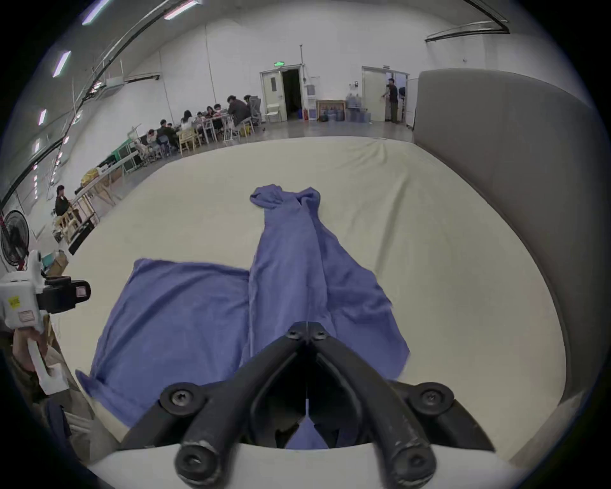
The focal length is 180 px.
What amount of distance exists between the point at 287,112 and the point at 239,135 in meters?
2.798

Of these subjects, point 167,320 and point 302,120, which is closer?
point 167,320

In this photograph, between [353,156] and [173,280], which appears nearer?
[173,280]

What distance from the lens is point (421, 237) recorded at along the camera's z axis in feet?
1.085

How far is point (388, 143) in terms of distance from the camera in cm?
89.3

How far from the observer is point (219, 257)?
1.110 feet

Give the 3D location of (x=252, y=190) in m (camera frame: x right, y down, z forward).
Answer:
(-0.166, -0.169, 0.534)

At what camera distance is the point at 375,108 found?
4.965m

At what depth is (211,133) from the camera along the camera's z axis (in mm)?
4310

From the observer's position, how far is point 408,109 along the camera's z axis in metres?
4.490

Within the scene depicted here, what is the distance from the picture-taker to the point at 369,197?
0.451 m

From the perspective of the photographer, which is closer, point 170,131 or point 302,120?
point 170,131

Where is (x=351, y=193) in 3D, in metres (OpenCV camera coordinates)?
(0.124, -0.140, 0.470)

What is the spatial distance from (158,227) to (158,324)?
1.182ft

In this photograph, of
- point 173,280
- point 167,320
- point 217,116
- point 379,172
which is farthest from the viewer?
point 217,116

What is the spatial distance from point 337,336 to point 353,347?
0.081ft

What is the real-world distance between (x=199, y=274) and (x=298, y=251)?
191mm

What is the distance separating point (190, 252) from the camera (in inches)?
13.93

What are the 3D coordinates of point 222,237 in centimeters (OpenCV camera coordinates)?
(-18.7, -1.5, 38.0)

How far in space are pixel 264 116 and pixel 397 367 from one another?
23.187 ft

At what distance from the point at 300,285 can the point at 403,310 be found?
158mm

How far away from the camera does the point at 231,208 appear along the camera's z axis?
0.468 metres

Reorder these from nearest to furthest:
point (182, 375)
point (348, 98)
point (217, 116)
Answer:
point (182, 375) < point (217, 116) < point (348, 98)
